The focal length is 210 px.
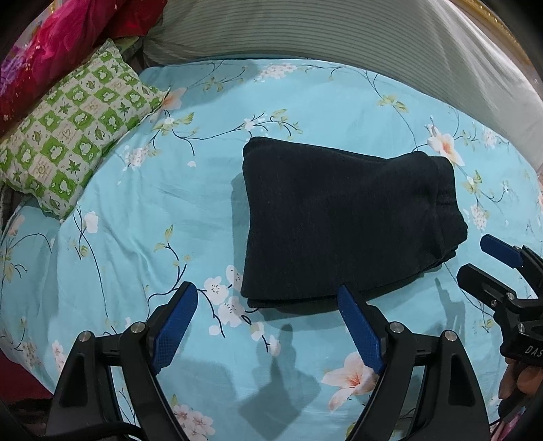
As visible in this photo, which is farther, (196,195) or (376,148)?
(376,148)

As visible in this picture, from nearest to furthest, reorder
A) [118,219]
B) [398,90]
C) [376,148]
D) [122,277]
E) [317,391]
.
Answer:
[317,391] → [122,277] → [118,219] → [376,148] → [398,90]

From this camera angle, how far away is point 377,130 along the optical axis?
0.283m

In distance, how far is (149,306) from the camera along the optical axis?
0.179 m

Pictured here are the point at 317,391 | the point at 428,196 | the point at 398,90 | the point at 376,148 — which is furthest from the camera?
the point at 398,90

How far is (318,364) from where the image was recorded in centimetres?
15.5

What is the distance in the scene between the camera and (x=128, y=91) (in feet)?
0.898

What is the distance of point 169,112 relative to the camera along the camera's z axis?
31.9 centimetres

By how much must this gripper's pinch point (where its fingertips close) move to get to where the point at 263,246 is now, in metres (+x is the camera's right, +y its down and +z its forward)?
(-0.003, -0.021, 0.024)

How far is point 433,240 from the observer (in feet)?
0.513

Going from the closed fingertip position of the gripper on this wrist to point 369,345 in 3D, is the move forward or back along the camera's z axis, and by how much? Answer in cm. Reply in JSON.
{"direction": "back", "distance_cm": 6.1}

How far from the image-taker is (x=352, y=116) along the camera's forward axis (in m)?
0.291

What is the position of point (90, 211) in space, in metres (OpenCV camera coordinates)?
(-0.257, -0.024, 0.223)

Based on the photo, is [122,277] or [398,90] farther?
[398,90]

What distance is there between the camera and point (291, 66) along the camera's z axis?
1.096 ft

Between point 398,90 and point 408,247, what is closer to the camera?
point 408,247

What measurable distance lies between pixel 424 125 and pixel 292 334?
0.435 meters

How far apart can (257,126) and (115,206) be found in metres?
0.239

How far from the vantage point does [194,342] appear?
0.165m

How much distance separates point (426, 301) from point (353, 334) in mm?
169

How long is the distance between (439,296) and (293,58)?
0.509 metres

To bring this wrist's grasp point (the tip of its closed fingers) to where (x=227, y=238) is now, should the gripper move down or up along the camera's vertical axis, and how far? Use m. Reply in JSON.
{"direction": "up", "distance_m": 0.023}

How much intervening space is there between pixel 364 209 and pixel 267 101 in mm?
264

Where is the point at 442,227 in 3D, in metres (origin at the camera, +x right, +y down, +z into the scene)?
(0.175, 0.000, 0.156)

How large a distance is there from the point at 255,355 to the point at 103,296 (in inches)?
7.29

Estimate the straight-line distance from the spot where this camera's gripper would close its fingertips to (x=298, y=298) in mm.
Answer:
32

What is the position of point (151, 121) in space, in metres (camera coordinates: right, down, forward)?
(-0.217, -0.199, 0.310)
